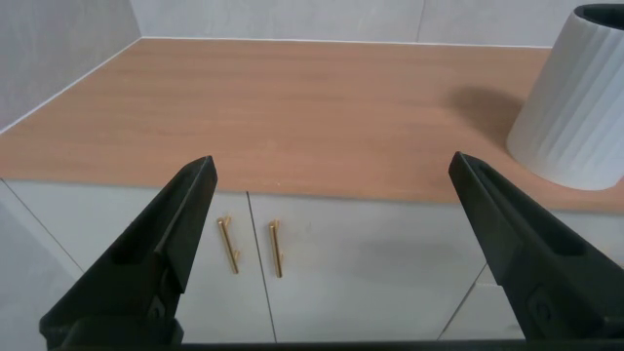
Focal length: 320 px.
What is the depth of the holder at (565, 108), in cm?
39.8
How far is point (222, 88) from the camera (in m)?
0.635
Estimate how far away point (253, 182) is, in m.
0.424
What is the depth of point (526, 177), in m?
0.432
